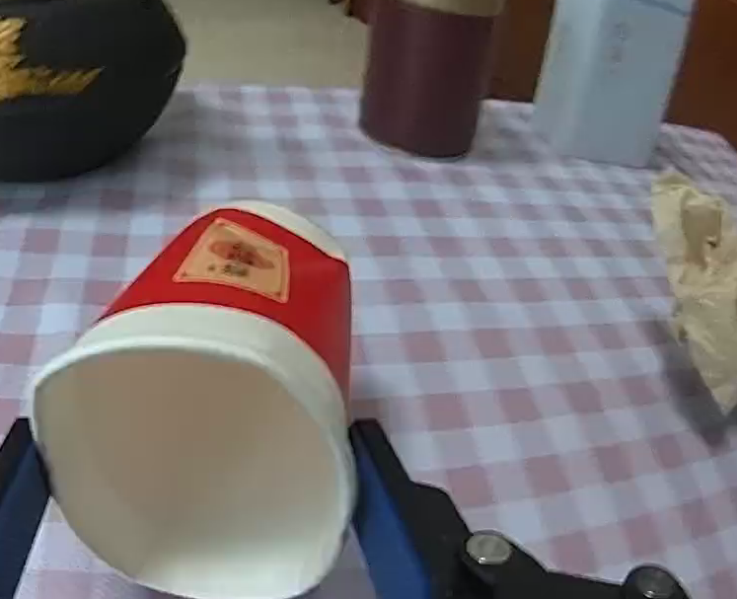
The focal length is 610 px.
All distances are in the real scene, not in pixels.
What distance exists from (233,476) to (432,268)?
0.542 feet

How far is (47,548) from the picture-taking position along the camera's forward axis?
133mm

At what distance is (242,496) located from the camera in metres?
0.106

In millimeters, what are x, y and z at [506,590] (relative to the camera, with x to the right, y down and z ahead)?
(21, 38, 73)

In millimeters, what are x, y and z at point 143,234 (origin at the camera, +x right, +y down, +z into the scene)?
(-92, -27, 234)

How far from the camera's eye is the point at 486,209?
0.297 metres

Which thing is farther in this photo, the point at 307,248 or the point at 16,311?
the point at 16,311

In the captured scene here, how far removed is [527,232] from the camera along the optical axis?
289mm

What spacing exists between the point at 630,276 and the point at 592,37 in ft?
0.469

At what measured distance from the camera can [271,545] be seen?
4.46 inches

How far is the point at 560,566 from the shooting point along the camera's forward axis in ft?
0.536

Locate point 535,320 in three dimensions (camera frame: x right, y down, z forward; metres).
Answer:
(0.069, 0.009, 0.243)

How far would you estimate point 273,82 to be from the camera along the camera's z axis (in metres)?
1.468

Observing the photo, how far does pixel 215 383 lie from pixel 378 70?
0.254m

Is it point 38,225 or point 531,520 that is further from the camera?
point 38,225

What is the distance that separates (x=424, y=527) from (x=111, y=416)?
2.11 inches

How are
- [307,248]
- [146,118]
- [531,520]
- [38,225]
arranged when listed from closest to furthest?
1. [307,248]
2. [531,520]
3. [38,225]
4. [146,118]

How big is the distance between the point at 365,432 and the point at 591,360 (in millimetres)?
151

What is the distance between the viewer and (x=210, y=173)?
0.276 meters

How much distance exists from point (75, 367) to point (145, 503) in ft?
0.114

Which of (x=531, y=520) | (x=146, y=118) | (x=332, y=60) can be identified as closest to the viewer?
(x=531, y=520)

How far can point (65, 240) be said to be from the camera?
222mm

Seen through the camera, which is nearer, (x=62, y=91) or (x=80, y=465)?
(x=80, y=465)
